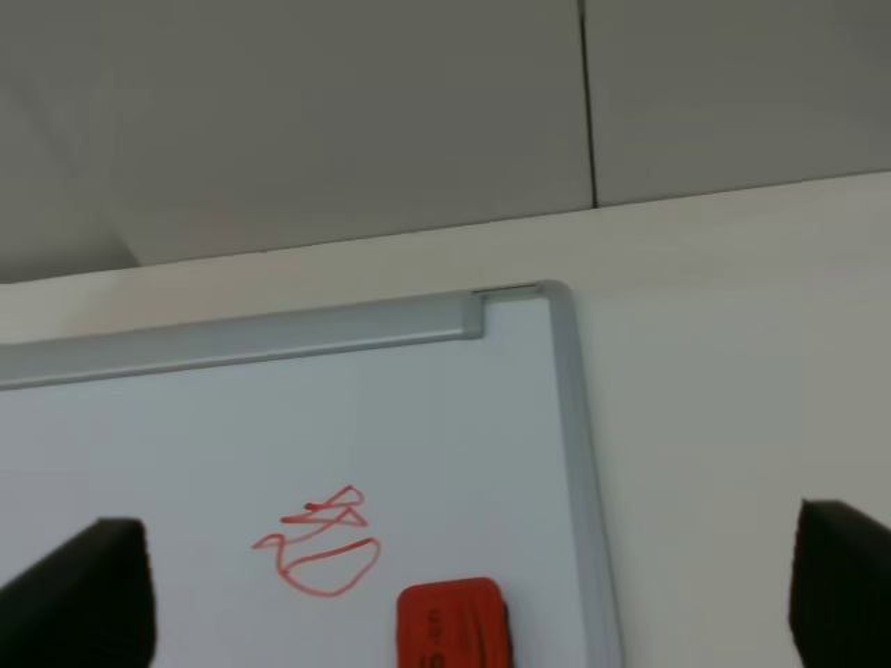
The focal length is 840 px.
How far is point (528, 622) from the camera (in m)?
0.45
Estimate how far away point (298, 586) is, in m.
0.49
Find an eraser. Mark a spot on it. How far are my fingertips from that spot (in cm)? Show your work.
Where the fingertips would meet: pixel (476, 554), depth ≈ 12.0 cm
Eraser: pixel (453, 622), depth ≈ 43.1 cm
Forward = object depth - fingertip depth = 43.1 - 12.0 = 31.1 cm
Right of the fingertips ≈ 0.0 cm
Down from the fingertips ≈ 11.4 cm
Total distance = √(forward² + right² + down²) = √(31.1² + 0.0² + 11.4²) = 33.1 cm
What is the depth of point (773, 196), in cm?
65.9
